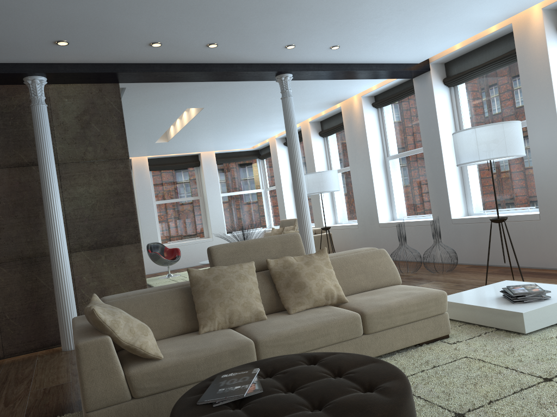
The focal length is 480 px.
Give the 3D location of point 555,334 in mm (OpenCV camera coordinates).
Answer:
(1928, 880, 3356)

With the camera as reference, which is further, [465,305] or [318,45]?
[318,45]

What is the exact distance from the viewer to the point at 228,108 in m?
8.19

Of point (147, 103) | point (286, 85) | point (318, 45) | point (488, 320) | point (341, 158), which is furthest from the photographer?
point (341, 158)

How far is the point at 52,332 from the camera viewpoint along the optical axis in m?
5.25

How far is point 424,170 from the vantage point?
8.00m

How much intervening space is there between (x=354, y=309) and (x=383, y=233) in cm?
542

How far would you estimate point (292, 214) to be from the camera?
12361mm

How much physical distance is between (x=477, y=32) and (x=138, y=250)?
4.93m

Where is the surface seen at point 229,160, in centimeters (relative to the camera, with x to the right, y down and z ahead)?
(-139, -135, 1357)

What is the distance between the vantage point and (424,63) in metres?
7.08

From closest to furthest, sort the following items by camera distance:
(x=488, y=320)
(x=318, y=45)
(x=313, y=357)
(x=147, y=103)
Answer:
(x=313, y=357)
(x=488, y=320)
(x=318, y=45)
(x=147, y=103)

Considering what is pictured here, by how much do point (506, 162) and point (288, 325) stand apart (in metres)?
4.72

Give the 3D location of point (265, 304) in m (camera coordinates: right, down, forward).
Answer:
(-0.10, 0.71, 3.57)

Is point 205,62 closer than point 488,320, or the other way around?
point 488,320

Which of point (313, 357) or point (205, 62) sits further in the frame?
point (205, 62)

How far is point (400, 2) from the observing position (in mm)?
4723

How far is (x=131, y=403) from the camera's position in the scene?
8.71ft

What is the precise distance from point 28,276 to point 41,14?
2744 mm

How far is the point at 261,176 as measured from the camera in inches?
555

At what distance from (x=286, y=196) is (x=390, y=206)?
3932 millimetres

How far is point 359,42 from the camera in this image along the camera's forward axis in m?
5.72

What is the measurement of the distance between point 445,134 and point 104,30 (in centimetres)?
494
